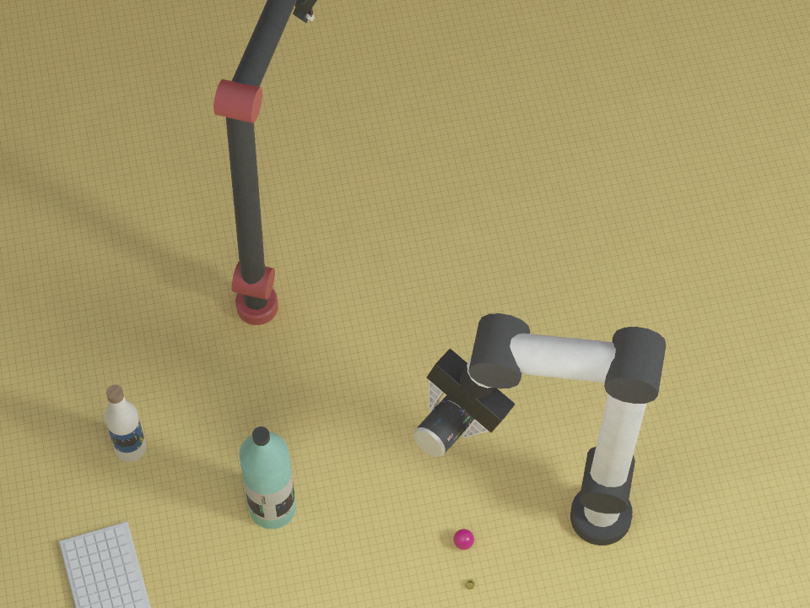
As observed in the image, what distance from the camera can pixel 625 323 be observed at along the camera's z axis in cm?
408.4

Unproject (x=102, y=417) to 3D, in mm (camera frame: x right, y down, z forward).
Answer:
(-577, 216, 3995)

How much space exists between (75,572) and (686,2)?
1.77m

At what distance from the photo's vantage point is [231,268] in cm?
415.4

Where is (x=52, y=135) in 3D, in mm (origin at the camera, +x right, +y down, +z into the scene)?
(-725, -347, 4314)

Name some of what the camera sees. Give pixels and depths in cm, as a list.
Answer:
- can (442, 427): 361.2 cm

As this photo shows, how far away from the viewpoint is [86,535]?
12.665ft

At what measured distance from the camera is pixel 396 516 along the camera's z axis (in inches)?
153.08

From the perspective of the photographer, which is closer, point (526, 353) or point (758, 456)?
point (526, 353)

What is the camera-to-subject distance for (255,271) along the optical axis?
395.1 cm

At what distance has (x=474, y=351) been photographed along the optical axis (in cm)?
340.9

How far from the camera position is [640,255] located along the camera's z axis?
4159 mm

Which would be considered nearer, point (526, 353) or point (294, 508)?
point (526, 353)

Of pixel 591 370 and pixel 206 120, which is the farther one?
pixel 206 120

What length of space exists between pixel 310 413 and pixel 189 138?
2.247ft

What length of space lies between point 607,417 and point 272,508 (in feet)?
2.25

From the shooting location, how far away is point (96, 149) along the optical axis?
4.30 meters

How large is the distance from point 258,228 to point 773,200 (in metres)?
1.08
